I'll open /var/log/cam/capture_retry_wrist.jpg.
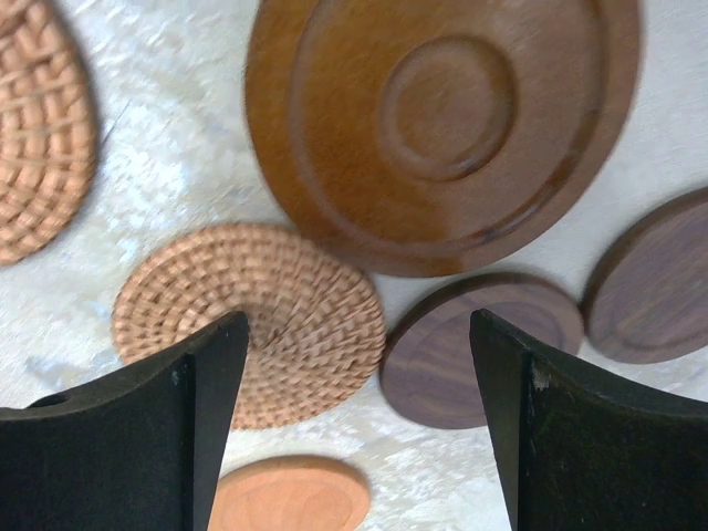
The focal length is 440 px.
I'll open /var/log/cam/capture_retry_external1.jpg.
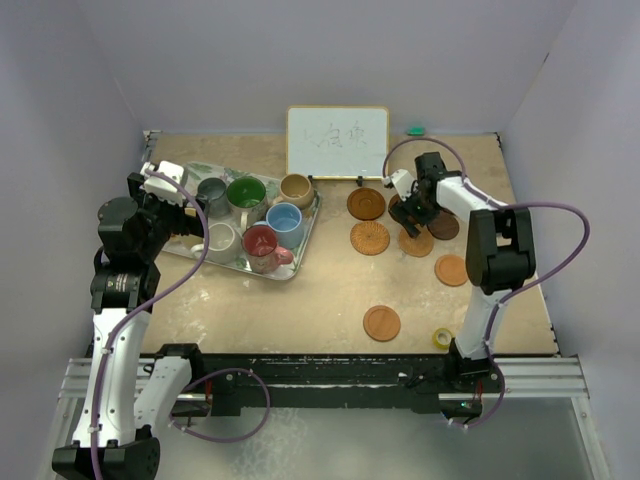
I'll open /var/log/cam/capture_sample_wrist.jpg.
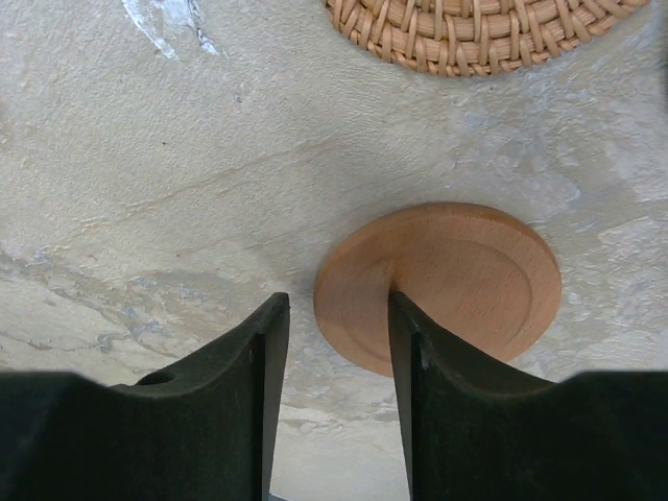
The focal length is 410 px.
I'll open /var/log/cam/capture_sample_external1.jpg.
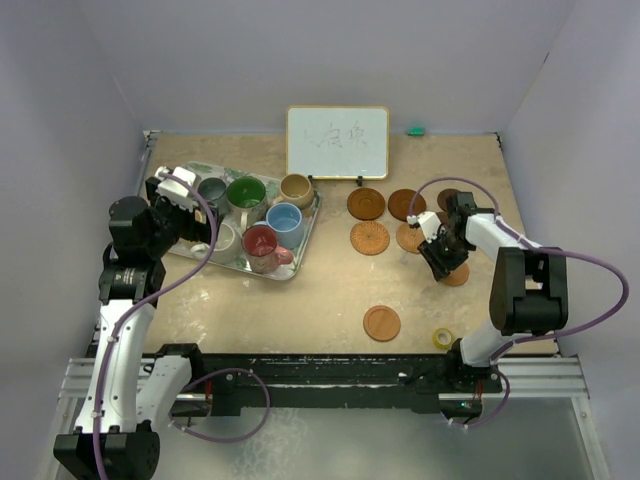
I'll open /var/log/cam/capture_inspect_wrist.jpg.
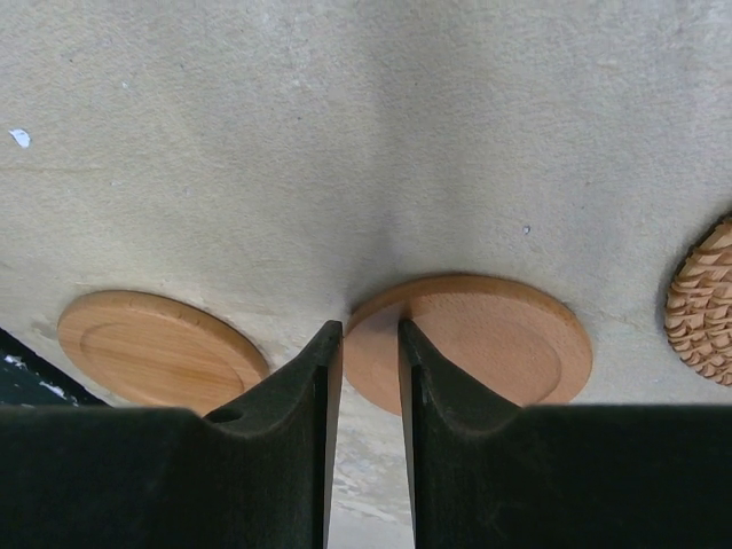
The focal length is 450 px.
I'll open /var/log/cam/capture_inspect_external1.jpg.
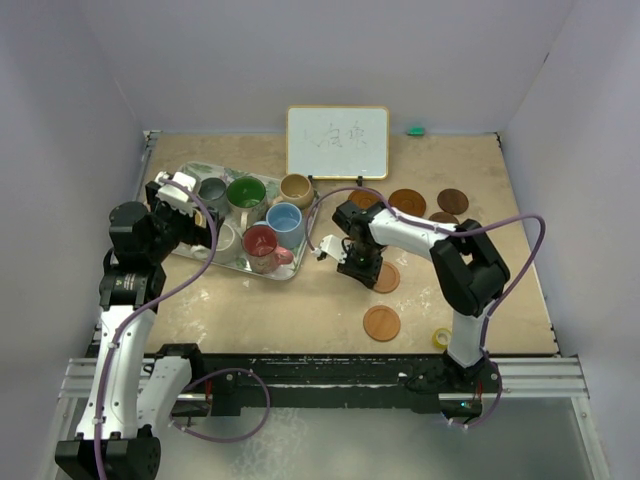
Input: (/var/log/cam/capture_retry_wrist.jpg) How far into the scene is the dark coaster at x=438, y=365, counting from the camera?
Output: 182 millimeters
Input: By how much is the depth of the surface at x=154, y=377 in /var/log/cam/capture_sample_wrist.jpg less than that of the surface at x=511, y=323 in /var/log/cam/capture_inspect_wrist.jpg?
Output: 65 millimeters
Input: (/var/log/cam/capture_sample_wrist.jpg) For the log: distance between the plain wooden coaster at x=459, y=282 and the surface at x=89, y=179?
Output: 129 millimeters
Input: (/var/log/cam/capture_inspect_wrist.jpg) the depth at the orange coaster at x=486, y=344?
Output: 150 millimeters
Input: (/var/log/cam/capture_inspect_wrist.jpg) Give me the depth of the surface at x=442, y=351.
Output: 157 millimeters
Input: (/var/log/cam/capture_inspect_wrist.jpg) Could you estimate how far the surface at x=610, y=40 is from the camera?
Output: 84 millimeters
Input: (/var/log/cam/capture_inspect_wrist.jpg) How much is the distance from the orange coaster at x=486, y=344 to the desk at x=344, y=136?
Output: 84 millimeters
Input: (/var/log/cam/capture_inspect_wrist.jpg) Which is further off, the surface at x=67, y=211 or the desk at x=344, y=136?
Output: the surface at x=67, y=211
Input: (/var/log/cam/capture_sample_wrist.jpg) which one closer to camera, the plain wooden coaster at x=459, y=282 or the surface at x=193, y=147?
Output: the surface at x=193, y=147
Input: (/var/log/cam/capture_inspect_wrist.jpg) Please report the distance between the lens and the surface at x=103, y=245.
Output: 150 millimeters
